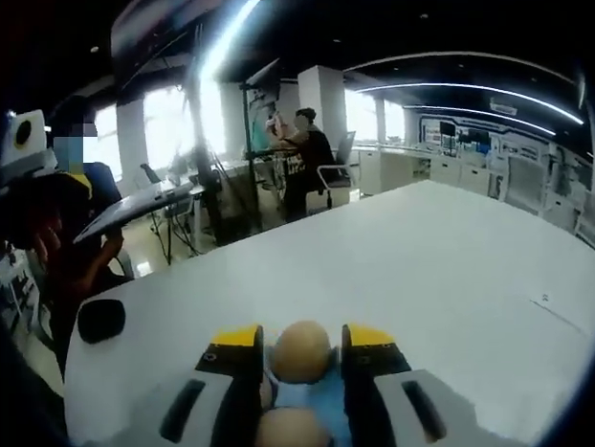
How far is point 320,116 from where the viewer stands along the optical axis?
11.746ft

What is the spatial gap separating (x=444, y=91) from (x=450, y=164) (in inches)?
155.28

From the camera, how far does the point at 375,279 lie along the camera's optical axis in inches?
8.99

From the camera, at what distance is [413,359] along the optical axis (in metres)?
0.121

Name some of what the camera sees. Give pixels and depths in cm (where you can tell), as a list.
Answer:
- person (303, 157)
- tabletop (453, 274): 20.8 cm

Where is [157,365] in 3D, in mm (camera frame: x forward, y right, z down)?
(124, -139, 136)

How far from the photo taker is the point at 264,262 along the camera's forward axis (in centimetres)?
28.9

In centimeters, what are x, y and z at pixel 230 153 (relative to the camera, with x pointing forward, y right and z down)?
(396.4, -143.9, -149.8)

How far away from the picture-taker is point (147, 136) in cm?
295.1

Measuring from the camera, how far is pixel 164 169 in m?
3.348

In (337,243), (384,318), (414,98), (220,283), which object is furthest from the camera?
(414,98)

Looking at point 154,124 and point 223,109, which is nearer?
point 154,124

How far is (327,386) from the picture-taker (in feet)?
0.315

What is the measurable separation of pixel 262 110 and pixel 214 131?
2.916 meters

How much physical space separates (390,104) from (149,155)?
6.136 meters

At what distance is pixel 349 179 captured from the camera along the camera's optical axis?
6.079 feet

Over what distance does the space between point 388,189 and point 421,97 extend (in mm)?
4225

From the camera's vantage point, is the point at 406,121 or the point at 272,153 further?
the point at 406,121
